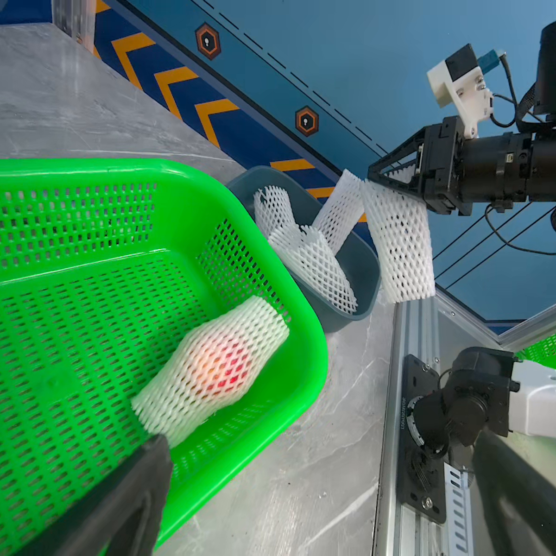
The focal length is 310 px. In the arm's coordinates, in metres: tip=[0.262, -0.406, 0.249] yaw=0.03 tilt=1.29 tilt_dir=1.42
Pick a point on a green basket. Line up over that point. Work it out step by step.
Green basket: at (60, 267)
Going straight down, the gripper lands at: (201, 516)
Error right in the image ≈ -0.159 m
Error up in the image ≈ 0.180 m
Image right, in the arm's axes = (cos(yaw), sin(yaw)) = (cos(0.03), sin(0.03)) = (1.000, 0.030)
Image up, in the arm's axes = (-sin(yaw), cos(yaw)) = (-0.030, 1.000)
Move = error right × image right + error up × image up = -0.159 × (1.000, 0.030) + 0.180 × (-0.030, 1.000) = (-0.164, 0.175) m
Goal = tip + move = (0.262, -0.406) + (-0.164, 0.175) = (0.098, -0.231) m
Length of the move = √((-0.164)² + 0.175²) = 0.240 m
Lined up to begin with (within 0.02 m)? 0.240 ≥ 0.02, so no
